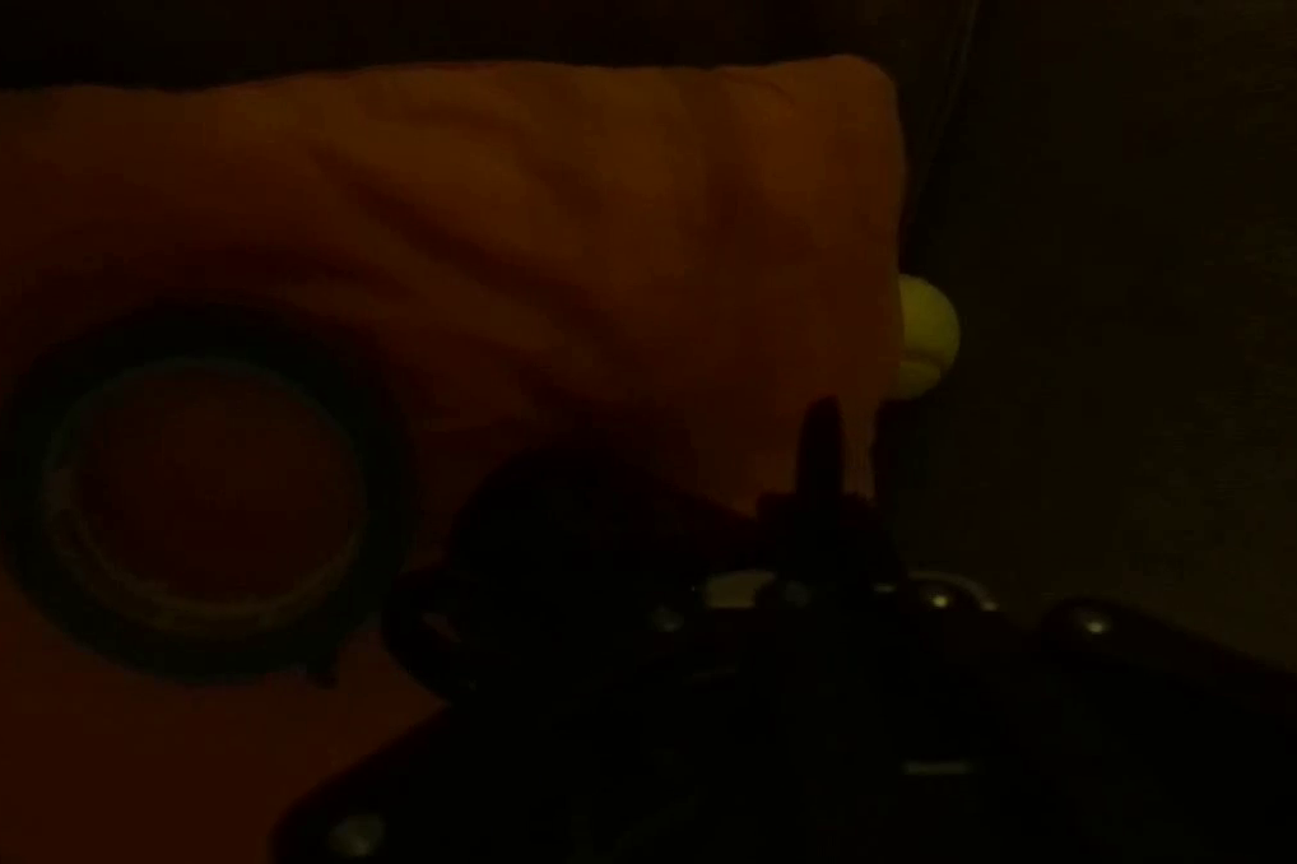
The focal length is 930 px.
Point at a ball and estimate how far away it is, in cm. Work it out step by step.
Pixel: (930, 333)
Opposite edges: (922, 394), (931, 284)
Apparent size = √((931 - 922)² + (394 - 284)²) = 110 px
Actual size ≈ 5.1 cm
Depth = focal length · actual size / apparent size = 930 · 5.1 / 110 = 43.1 cm
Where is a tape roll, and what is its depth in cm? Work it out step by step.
Pixel: (23, 505)
Opposite edges: (150, 670), (246, 315)
Apparent size = √((246 - 150)² + (670 - 315)²) = 368 px
Actual size ≈ 10.5 cm
Depth = focal length · actual size / apparent size = 930 · 10.5 / 368 = 26.5 cm
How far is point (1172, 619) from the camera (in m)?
0.409
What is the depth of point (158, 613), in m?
0.265
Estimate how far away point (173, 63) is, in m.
0.301
